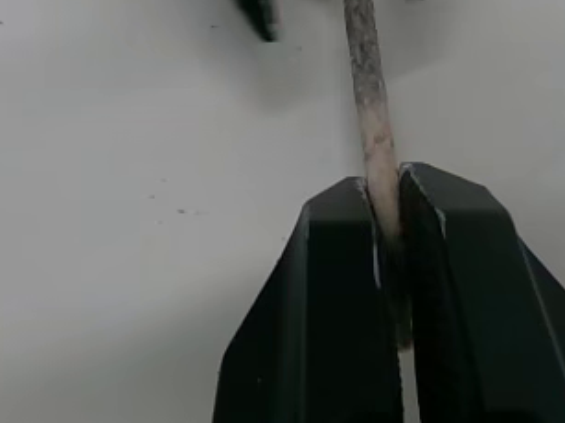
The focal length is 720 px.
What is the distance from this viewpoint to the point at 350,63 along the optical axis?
12.0cm

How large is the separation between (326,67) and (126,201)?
0.130 feet

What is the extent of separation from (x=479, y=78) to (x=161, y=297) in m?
0.063

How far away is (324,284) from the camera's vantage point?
0.231 feet

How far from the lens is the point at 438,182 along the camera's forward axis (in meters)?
0.086

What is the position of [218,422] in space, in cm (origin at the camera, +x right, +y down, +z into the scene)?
(-0.6, 1.8, 6.5)

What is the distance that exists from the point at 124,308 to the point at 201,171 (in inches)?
0.95

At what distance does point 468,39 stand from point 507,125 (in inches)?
0.65

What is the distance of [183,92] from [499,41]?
5.5 centimetres

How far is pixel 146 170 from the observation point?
118 mm

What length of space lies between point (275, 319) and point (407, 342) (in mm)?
25

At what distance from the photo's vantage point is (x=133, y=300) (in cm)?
11.4

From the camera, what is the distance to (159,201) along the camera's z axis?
117 mm

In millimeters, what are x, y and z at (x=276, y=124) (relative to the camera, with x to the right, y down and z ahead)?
(-1, -15, 119)

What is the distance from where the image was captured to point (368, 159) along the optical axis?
10.8 cm

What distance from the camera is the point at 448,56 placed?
0.119m

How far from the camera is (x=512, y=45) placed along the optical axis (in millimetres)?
122

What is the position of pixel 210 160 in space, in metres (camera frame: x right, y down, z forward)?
(-0.012, -0.008, 0.118)
